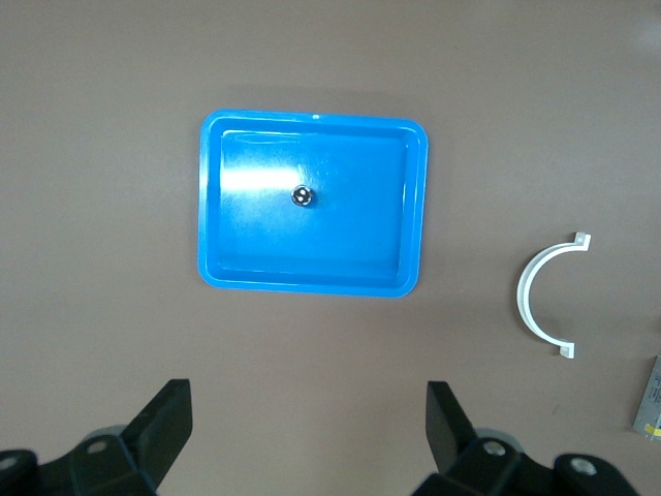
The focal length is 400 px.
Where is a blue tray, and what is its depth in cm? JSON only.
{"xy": [311, 196], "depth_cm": 57.4}
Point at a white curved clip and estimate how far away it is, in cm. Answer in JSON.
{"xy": [581, 242], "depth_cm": 61.0}
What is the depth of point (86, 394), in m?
0.653
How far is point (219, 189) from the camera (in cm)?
61.7
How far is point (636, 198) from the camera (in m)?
0.623
